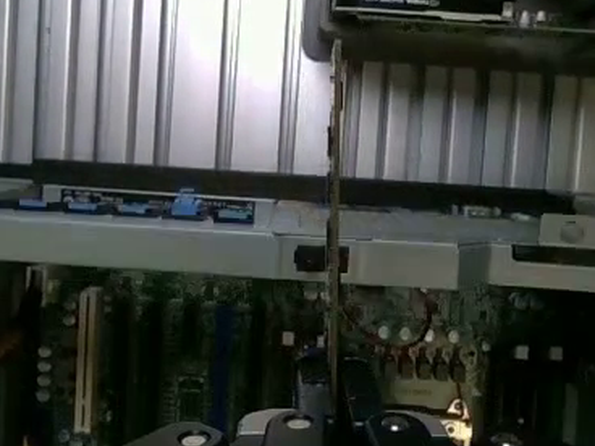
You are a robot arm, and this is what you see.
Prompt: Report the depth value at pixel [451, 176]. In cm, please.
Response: 39.8 centimeters

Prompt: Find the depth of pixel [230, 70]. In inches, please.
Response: 15.4 inches

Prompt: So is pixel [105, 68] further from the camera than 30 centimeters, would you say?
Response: yes

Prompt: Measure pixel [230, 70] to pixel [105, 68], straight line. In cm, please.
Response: 7.8 centimeters

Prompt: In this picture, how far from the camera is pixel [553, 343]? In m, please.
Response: 0.391 meters

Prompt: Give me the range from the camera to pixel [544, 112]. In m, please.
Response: 0.396 meters

